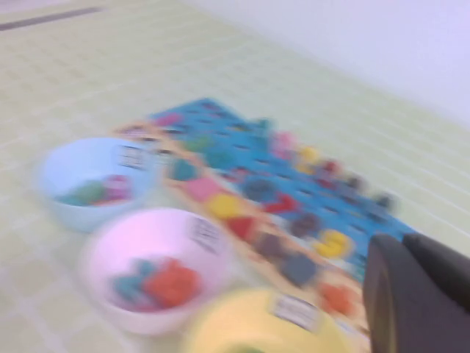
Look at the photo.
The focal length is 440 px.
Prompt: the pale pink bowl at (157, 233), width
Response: 12.4 cm

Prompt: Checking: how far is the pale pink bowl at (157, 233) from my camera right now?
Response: 43.6 cm

